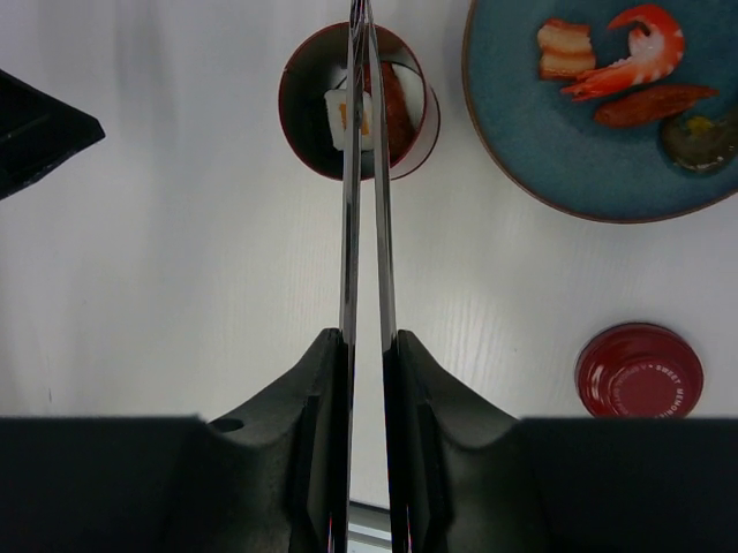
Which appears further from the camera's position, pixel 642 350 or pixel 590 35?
pixel 642 350

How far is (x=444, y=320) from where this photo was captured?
364 mm

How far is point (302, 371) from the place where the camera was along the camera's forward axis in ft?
0.35

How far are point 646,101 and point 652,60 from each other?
0.03 metres

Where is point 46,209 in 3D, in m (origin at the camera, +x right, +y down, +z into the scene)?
(-0.309, -0.068, 0.422)

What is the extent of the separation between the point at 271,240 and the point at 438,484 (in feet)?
1.10

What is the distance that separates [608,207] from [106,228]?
417 mm

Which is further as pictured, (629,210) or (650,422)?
(629,210)

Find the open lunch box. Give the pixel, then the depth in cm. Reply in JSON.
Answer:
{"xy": [303, 110], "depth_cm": 27.5}

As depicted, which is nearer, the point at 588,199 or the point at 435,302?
the point at 588,199

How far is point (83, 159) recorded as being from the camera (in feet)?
1.32

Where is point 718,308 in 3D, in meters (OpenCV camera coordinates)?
(0.247, 0.019, 0.319)

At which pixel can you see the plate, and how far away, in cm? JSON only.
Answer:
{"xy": [543, 151], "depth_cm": 30.4}

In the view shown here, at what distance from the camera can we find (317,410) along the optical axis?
0.300 ft

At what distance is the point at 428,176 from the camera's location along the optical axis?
0.34m

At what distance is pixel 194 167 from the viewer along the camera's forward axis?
0.38 metres

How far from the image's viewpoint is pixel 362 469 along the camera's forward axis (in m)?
0.41

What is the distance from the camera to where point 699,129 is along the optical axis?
0.28 meters

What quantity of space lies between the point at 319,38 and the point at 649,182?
22.7 centimetres
